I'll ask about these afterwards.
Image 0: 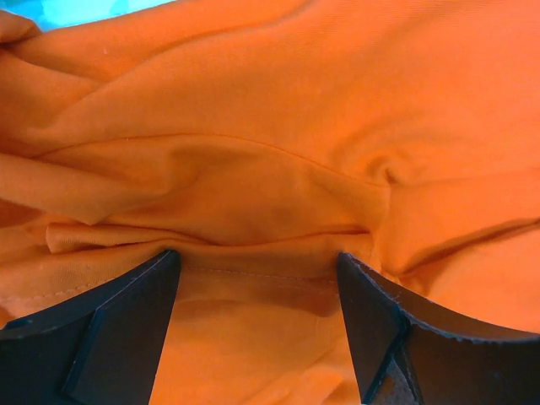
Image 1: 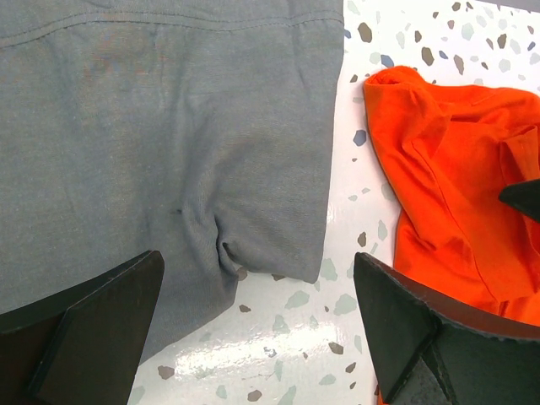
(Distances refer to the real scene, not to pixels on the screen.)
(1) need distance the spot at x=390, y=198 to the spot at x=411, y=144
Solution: Going straight from the spot at x=390, y=198 to the spot at x=411, y=144 covers 4.9cm.
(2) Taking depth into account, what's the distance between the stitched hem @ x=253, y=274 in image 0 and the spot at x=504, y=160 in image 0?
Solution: The real-world distance between the stitched hem @ x=253, y=274 in image 0 and the spot at x=504, y=160 in image 0 is approximately 13.7cm.
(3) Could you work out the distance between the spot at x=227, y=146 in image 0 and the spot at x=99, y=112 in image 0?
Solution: Measured in 3D, the distance from the spot at x=227, y=146 in image 0 to the spot at x=99, y=112 in image 0 is 4.7cm.
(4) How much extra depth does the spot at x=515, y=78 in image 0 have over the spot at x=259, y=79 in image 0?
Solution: Subtracting the depth of the spot at x=259, y=79 in image 0 from that of the spot at x=515, y=78 in image 0 gives 2.1cm.
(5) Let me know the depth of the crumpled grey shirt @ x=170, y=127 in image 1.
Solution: The crumpled grey shirt @ x=170, y=127 in image 1 sits 21.4cm from the camera.
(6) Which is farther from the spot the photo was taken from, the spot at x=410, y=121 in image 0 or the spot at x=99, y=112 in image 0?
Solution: As for the spot at x=410, y=121 in image 0 and the spot at x=99, y=112 in image 0, the farther away is the spot at x=410, y=121 in image 0.
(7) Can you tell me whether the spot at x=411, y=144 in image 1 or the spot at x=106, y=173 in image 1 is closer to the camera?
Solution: Comparing the spot at x=411, y=144 in image 1 with the spot at x=106, y=173 in image 1, the nearer to the camera is the spot at x=106, y=173 in image 1.
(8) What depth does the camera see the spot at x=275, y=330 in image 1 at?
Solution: The distance from the camera to the spot at x=275, y=330 in image 1 is 24.3cm.
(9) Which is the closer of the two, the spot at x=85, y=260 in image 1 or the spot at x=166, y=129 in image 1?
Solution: Of the two, the spot at x=85, y=260 in image 1 and the spot at x=166, y=129 in image 1, the one nearest the camera is the spot at x=85, y=260 in image 1.
